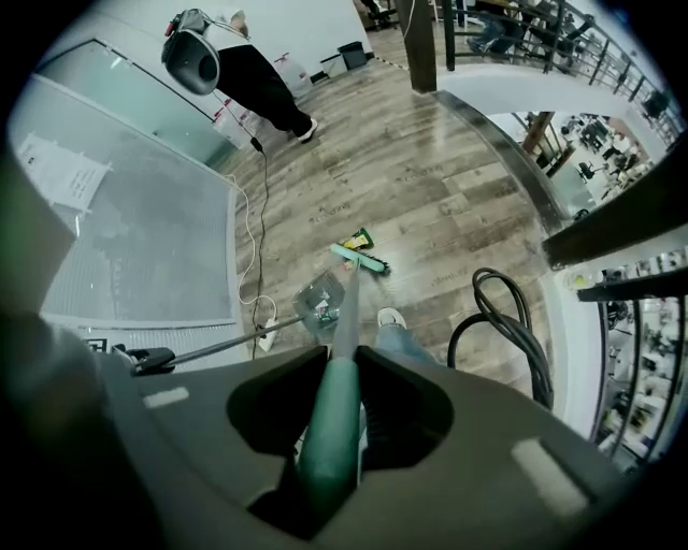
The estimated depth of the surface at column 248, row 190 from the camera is 135.3 cm.
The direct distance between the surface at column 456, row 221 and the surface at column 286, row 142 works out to 159.9 cm.
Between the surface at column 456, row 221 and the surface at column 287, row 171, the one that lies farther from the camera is the surface at column 287, row 171.
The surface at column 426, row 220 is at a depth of 75.5 cm.
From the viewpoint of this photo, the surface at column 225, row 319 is 100.6 cm away.
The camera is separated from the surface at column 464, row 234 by 67.6 cm.
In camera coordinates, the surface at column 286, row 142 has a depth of 128.6 cm.
